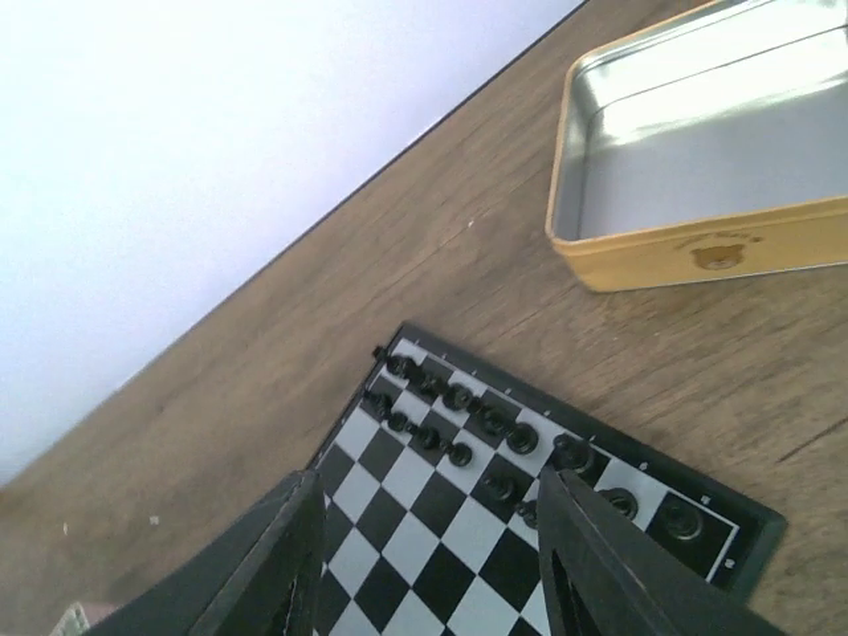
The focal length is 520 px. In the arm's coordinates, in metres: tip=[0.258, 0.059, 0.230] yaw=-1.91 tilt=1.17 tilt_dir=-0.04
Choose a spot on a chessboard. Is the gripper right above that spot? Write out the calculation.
Chessboard: at (431, 460)
Going straight down, the gripper lands at: (694, 621)
Error right in the image: about -0.132 m
Error up in the image: about 0.100 m
Image right, in the arm's axes = (cos(yaw), sin(yaw)) = (cos(-1.91), sin(-1.91)) = (-0.333, -0.943)
Image up, in the arm's axes = (-sin(yaw), cos(yaw)) = (0.943, -0.333)
Move = error right * image right + error up * image up = -0.132 * (-0.333, -0.943) + 0.100 * (0.943, -0.333) = (0.138, 0.091) m
Target = tip + move = (0.258, 0.059) + (0.138, 0.091) = (0.396, 0.150) m
Distance to move = sqrt(0.138^2 + 0.091^2) = 0.165 m
Lined up (within 0.02 m)? 0.165 >= 0.02, so no
